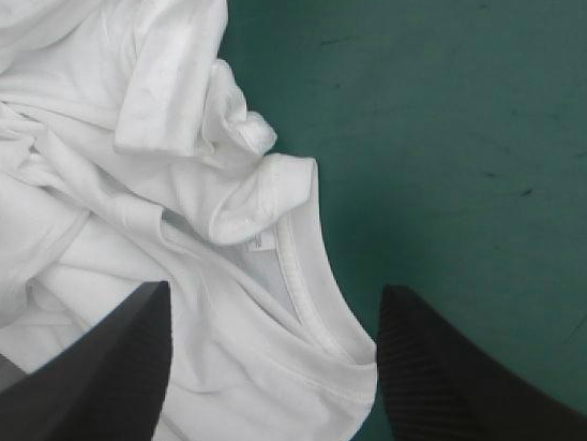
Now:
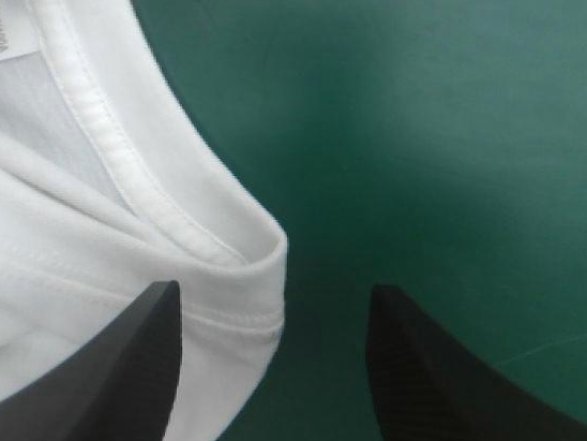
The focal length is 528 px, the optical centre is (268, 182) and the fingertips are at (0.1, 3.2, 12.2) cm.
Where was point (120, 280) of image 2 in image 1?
[294, 363]
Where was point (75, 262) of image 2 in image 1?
[274, 351]
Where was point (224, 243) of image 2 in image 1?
[346, 352]
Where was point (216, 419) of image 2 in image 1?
out of view
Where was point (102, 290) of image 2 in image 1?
[284, 367]
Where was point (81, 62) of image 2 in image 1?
[294, 257]
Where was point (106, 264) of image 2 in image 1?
[289, 354]
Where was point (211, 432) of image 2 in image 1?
out of view
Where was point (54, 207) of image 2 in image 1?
[270, 322]
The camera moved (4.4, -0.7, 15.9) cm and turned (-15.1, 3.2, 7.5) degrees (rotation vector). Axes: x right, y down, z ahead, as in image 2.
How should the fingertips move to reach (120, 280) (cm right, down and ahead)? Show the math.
Match in image 1: (294, 363)
Lens distortion: small
Corrected for the turn = (294, 363) rotated by (15.1, -3.2, -7.5) degrees = (277, 215)
Disparity in x = 277 − 120 = 157 px
Pixels from centre = 277 − 268 = 9 px
Depth = (focal length × move right − pixels from centre × move ahead) / disparity = (528 × 4.4 − 9 × 15.9) / 157 = (2323.2 − 143.1) / 157 = 2180.1 / 157 = 13.9 cm
Right of the camera = (x − centre x) × depth / focal length = (120 − 268) × 13.9 / 528 = -3.9 cm
Down from the camera = (y − centre y) × depth / focal length = (280 − 182) × 13.9 / 528 = 2.6 cm
Offset = (right, down, depth) − fingertips = (-3.9, 2.6, 13.9) − (0.1, 3.2, 12.2) = (-4.0, -0.6, 1.7) cm
Between the fingers? no
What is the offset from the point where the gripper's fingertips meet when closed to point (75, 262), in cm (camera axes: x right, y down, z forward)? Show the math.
Match in image 1: (274, 351)
Lens distortion: small
Corrected for the turn = (274, 351) rotated by (15.1, -3.2, -7.5) degrees = (257, 207)
Disparity in x = 257 − 75 = 182 px
Pixels from centre = 257 − 268 = -11 px
Depth = (focal length × move right − pixels from centre × move ahead) / disparity = (528 × 4.4 − (-11) × 15.9) / 182 = (2323.2 − (-174.9)) / 182 = 2498.1 / 182 = 13.7 cm
Right of the camera = (x − centre x) × depth / focal length = (75 − 268) × 13.7 / 528 = -5.0 cm
Down from the camera = (y − centre y) × depth / focal length = (262 − 182) × 13.7 / 528 = 2.1 cm
Offset = (right, down, depth) − fingertips = (-5.0, 2.1, 13.7) − (0.1, 3.2, 12.2) = (-5.1, -1.1, 1.5) cm
Between the fingers? no
